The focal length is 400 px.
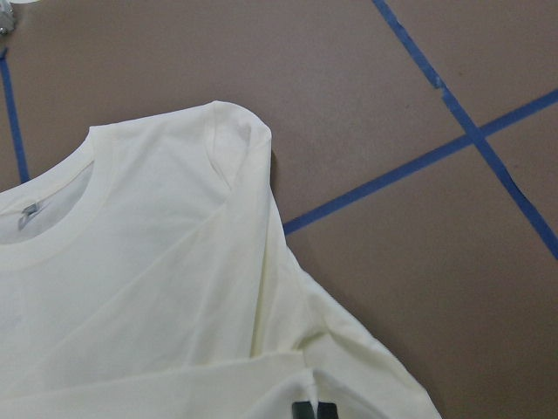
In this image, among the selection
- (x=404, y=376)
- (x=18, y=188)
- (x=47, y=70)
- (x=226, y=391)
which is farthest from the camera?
(x=47, y=70)

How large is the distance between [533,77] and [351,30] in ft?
0.55

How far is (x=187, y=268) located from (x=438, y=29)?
317 mm

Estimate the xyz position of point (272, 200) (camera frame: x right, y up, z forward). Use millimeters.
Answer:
(-7, 7, 346)

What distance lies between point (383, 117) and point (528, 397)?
0.783 ft

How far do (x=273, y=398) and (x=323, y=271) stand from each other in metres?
0.10

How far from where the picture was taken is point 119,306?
0.34 meters

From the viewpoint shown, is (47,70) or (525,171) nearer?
(525,171)

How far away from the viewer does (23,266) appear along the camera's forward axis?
1.242ft

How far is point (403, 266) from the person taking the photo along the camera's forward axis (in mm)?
313

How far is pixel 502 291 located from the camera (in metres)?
0.29

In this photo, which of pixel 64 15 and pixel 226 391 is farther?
pixel 64 15

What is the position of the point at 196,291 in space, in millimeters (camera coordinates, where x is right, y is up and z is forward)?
(-70, -69, 336)

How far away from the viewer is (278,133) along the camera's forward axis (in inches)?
14.68

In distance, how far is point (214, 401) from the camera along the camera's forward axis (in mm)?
302

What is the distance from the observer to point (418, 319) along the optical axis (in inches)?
11.78

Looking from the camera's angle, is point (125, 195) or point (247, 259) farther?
point (125, 195)

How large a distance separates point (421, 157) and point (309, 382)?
0.20 m

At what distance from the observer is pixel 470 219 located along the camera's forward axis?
316 millimetres

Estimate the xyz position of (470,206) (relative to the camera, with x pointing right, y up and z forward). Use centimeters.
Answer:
(15.0, 0.1, 31.9)

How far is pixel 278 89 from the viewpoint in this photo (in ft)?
1.27

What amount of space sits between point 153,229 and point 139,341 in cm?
9.7

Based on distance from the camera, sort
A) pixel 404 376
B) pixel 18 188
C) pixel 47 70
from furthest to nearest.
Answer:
pixel 47 70, pixel 18 188, pixel 404 376
